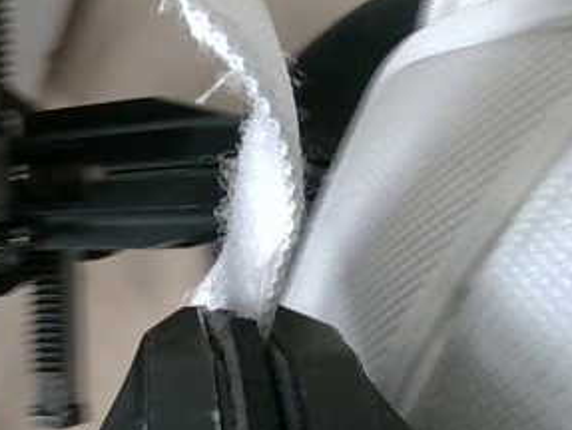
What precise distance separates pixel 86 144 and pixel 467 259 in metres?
0.097

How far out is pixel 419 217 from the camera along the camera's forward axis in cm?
9.8

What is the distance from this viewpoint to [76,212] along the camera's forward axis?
6.27 inches

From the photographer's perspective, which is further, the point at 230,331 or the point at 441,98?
the point at 441,98

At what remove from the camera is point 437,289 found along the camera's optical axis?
0.294ft

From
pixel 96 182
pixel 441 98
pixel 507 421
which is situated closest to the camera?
pixel 507 421

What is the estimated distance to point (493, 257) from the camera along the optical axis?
0.084 metres

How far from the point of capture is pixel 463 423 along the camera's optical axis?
0.265 ft

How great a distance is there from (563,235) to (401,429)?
2.4 cm

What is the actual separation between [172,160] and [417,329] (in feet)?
0.261

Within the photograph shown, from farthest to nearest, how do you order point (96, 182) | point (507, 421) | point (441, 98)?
1. point (96, 182)
2. point (441, 98)
3. point (507, 421)

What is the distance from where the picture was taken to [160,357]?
0.074 metres

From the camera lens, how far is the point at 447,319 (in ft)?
0.285

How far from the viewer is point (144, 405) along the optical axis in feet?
0.222

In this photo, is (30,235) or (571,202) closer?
(571,202)

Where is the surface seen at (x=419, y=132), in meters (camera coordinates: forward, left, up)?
(0.106, -0.017, 0.011)

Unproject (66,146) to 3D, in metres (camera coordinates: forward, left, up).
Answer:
(0.160, 0.046, 0.014)

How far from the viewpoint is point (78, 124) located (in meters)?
0.162

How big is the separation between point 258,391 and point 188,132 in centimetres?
9.4

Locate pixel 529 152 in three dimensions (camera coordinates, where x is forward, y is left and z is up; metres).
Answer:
(0.087, -0.025, 0.006)

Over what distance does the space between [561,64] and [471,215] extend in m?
0.021

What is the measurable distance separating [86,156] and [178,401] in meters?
0.102
